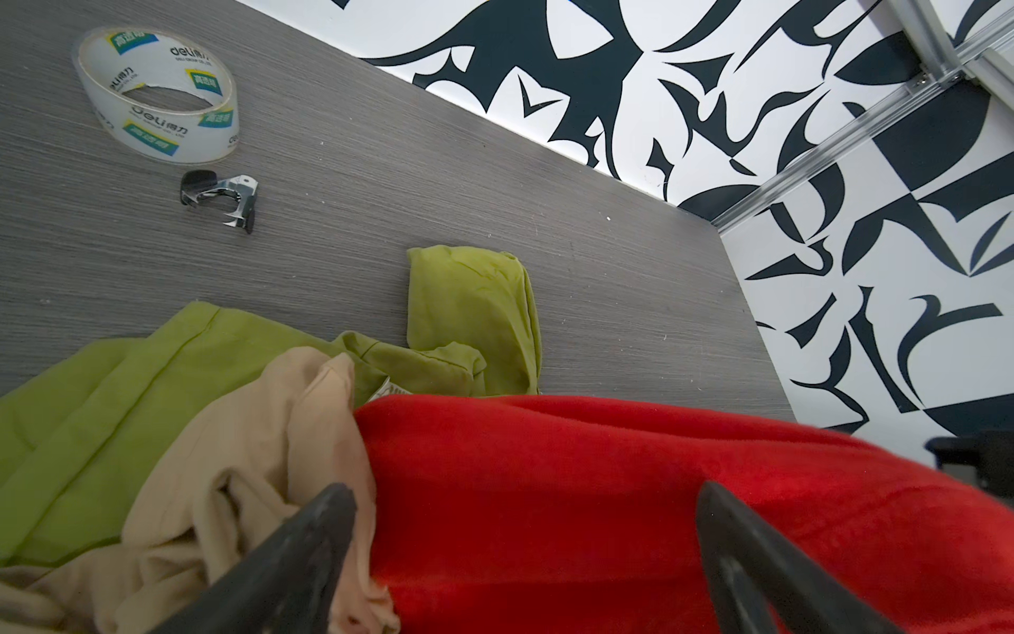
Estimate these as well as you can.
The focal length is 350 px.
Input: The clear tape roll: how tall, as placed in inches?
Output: ~1.9 inches
